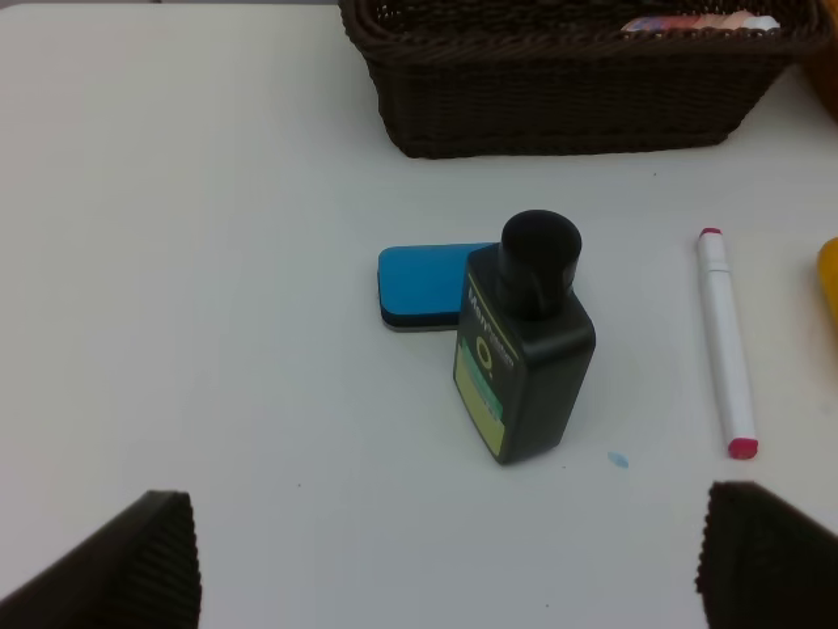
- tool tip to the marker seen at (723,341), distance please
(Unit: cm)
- approx 35.2 cm
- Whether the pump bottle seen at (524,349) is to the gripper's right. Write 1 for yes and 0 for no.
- 1
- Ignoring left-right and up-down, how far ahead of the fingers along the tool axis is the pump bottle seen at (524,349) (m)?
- Around 0.190 m forward.
